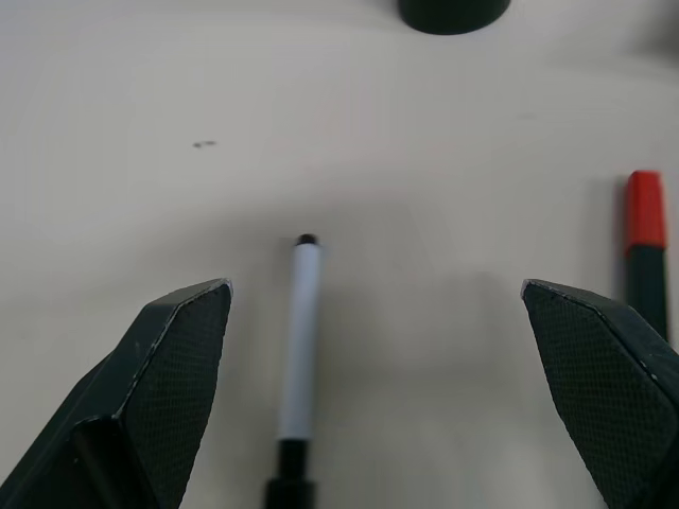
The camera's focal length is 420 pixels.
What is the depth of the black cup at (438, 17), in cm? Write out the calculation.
Physical size ≈ 4.6 cm
Endpoints: (402, 17), (498, 17)
Size in pixels = 498 - 402 = 96 px
Distance from the camera = focal length * physical size / size in pixels = 420 * 4.6 / 96 = 20.1 cm
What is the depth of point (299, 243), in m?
0.14
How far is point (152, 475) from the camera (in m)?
0.06
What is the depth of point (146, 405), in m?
0.06
